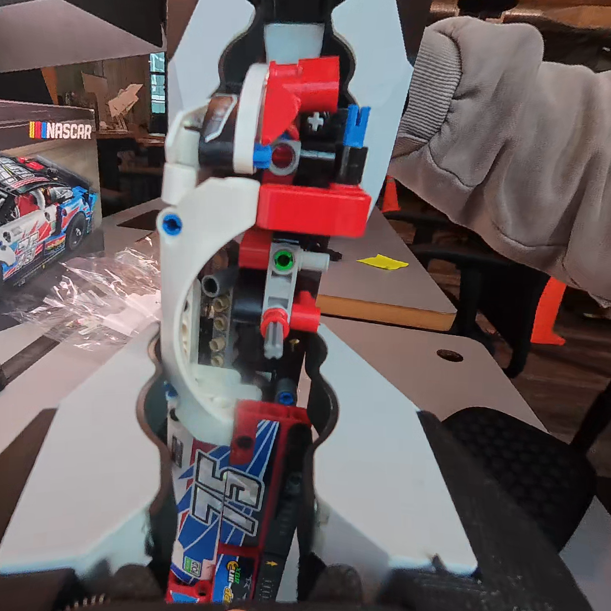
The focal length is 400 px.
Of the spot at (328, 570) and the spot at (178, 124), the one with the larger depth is the spot at (178, 124).
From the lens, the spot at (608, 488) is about 494 millimetres away.
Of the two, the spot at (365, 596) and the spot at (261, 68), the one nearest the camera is the spot at (365, 596).
